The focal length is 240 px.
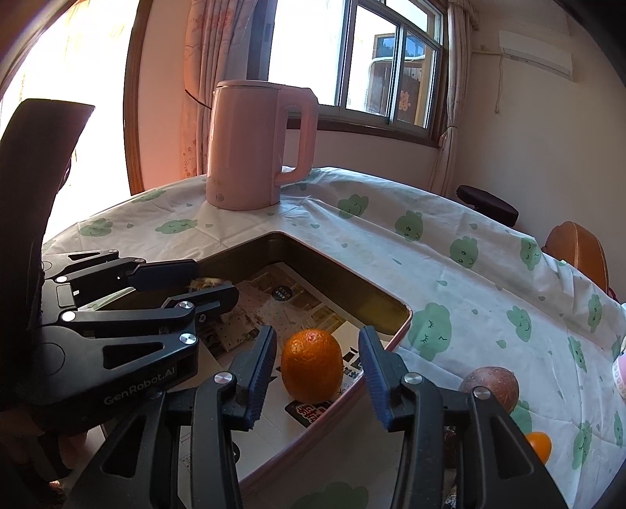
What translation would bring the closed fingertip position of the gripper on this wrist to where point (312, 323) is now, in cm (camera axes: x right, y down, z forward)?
(-0.4, 0.8, 6.7)

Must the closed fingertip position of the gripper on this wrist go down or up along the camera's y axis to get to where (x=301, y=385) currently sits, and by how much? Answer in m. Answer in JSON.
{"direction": "down", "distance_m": 0.027}

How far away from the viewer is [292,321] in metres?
0.196

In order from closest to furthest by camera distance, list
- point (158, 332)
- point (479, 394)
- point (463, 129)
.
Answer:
1. point (479, 394)
2. point (158, 332)
3. point (463, 129)

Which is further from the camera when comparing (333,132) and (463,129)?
(463,129)

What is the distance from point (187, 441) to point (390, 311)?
16.7 centimetres

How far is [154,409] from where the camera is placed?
0.055m

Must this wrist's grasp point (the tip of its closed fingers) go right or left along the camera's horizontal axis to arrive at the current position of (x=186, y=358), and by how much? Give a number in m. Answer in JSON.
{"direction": "left", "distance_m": 0.051}

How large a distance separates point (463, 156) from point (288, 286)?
2471 millimetres

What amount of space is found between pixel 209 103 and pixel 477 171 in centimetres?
230.2

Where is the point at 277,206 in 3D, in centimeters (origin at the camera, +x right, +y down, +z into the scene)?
(-6.4, -10.6, 39.2)

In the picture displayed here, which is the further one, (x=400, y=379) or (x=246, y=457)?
(x=246, y=457)

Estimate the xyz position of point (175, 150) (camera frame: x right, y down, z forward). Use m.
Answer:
(-0.586, -0.499, 0.787)

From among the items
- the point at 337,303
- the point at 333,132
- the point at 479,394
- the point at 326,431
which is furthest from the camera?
the point at 333,132

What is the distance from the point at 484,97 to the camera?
141.2cm

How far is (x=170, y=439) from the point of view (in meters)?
0.053

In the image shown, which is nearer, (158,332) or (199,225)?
(158,332)

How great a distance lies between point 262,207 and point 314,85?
1.154 m

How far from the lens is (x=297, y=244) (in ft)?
0.721

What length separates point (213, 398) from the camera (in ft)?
0.212

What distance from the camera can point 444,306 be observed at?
22.4 cm

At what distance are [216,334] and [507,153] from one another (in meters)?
2.560

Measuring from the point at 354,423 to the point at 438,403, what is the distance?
8.9 centimetres

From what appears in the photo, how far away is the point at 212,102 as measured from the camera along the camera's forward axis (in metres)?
0.690

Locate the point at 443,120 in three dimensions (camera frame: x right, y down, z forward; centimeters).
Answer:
(117.3, -136.5, 165.9)

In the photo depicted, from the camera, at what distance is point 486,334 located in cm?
19.4

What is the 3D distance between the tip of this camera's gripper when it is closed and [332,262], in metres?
0.080
